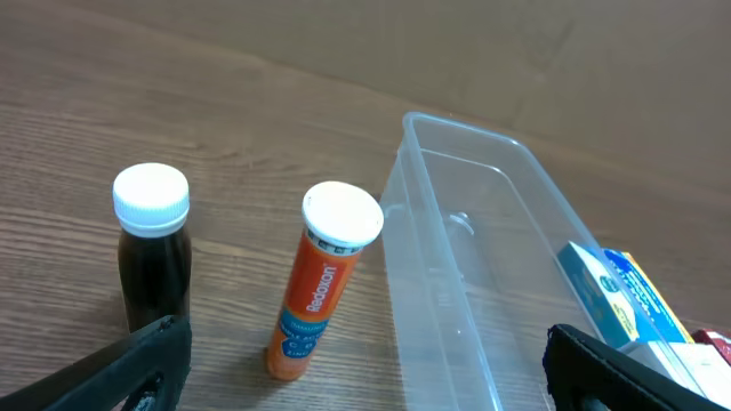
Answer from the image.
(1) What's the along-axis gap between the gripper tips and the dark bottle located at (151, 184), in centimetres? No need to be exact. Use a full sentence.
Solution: Along the tool axis, the dark bottle located at (151, 184) sits beyond the tool tip by 8 centimetres.
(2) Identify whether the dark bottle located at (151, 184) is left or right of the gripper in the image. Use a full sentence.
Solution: Aligning the TCP with the dark bottle located at (151, 184) requires a shift to the left.
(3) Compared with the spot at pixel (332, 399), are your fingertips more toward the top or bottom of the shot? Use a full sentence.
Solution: The fingertips are closer to the top edge than the spot at pixel (332, 399).
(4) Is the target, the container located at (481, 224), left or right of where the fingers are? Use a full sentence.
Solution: Relative to my fingers, the container located at (481, 224) is on my right.
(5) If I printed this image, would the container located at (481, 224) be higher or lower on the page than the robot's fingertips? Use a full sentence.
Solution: The container located at (481, 224) is higher in the image.
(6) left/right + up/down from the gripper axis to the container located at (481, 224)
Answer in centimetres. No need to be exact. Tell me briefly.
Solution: Move the gripper 12 centimetres right and 12 centimetres down.
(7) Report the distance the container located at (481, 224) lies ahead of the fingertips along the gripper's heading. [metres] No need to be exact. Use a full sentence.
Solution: Along the tool axis, the container located at (481, 224) sits beyond the tool tip by 0.29 metres.
